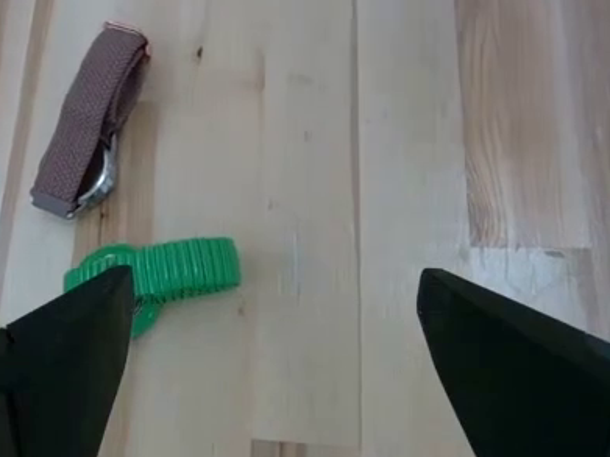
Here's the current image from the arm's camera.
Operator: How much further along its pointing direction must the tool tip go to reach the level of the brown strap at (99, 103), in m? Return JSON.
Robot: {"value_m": 0.138}
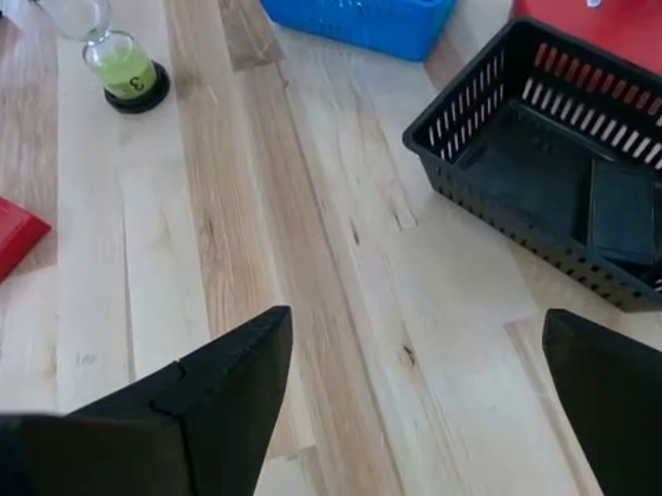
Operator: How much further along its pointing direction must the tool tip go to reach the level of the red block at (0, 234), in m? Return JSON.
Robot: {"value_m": 0.156}
